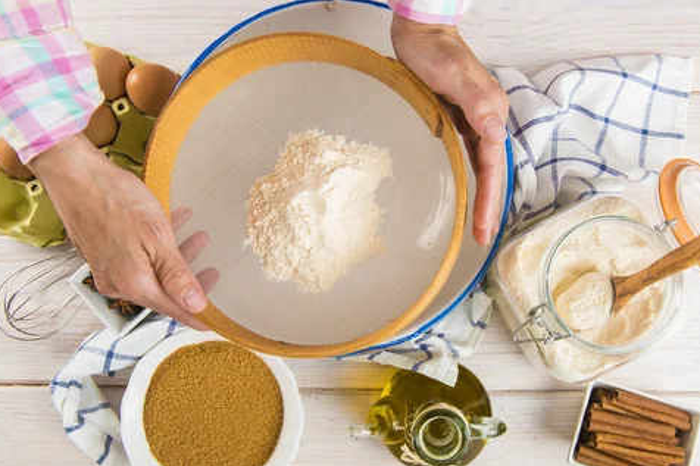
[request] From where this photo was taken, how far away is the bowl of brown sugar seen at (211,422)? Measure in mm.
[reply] Close to 771 millimeters.
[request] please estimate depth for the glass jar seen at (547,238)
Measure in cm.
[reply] Around 69.5 centimeters.
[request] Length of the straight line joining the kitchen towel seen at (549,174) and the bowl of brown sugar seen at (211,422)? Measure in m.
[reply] Roughly 0.355 meters in a straight line.
